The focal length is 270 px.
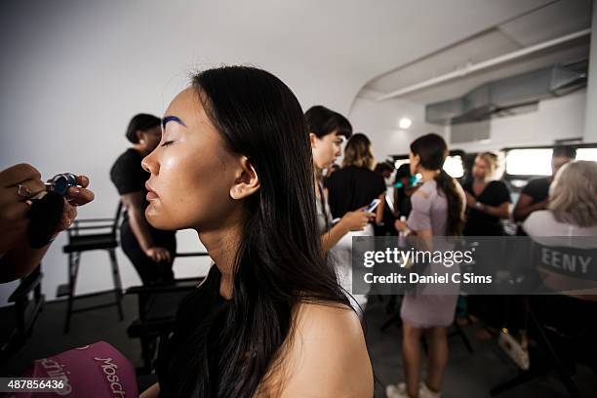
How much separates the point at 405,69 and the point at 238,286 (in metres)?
4.95

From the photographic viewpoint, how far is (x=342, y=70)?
283 cm

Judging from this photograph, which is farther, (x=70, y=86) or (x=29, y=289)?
(x=70, y=86)

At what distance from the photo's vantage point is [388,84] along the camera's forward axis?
5230 millimetres

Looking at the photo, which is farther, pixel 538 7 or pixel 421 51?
pixel 421 51

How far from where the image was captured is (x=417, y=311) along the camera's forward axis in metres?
1.60

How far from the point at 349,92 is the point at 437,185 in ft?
5.43

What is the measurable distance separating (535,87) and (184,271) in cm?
594

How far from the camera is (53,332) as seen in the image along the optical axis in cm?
146

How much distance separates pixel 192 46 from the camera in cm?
176

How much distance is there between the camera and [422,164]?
5.50 feet

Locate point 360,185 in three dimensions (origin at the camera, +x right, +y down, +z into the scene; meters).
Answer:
(0.42, -0.09, 1.84)

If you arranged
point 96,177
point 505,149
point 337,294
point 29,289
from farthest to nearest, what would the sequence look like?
point 505,149 > point 96,177 > point 29,289 > point 337,294

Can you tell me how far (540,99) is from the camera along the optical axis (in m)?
4.88

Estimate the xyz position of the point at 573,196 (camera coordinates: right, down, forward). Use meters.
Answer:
(1.48, -0.01, 1.47)

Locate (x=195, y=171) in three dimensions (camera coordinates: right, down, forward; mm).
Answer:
(-194, -53, 515)

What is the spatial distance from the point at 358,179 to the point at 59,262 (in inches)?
105

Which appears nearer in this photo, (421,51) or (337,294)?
(337,294)

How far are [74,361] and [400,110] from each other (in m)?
6.56

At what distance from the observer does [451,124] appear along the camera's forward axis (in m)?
6.77

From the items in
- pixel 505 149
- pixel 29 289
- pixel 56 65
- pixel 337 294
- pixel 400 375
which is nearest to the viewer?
pixel 337 294

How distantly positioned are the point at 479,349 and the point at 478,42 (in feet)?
12.4

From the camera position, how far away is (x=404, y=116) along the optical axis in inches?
240
